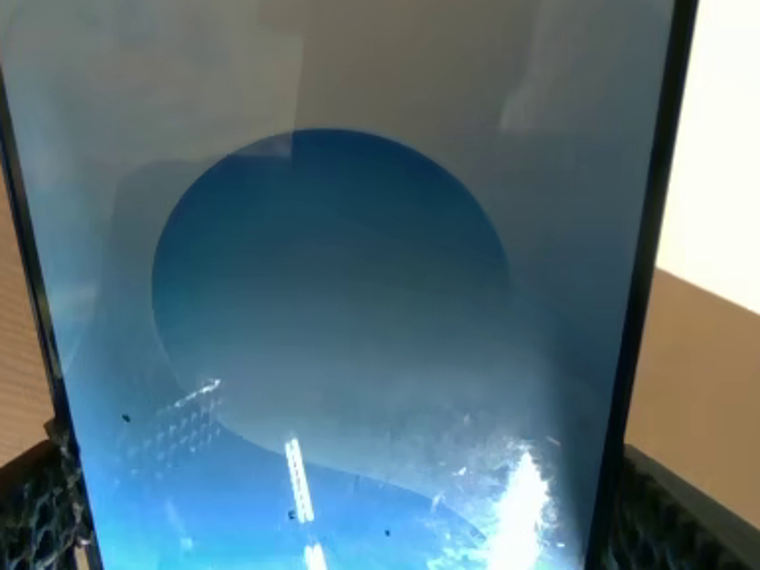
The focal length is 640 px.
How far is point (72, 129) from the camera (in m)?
0.07
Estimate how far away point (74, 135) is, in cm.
7.2
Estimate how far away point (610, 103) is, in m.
0.07
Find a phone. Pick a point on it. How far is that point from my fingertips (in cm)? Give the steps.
Where the fingertips would meet: pixel (336, 481), depth ≈ 9.5 cm
Phone: pixel (334, 95), depth ≈ 6.9 cm
Ahead = object depth − fingertip depth = 6.9 − 9.5 = -2.6 cm
Right of the fingertips ≈ 0.0 cm
Down from the fingertips ≈ -5.1 cm
Total distance = √(ahead² + right² + down²) = √((-2.6)² + 0.0² + (-5.1)²) = 5.7 cm
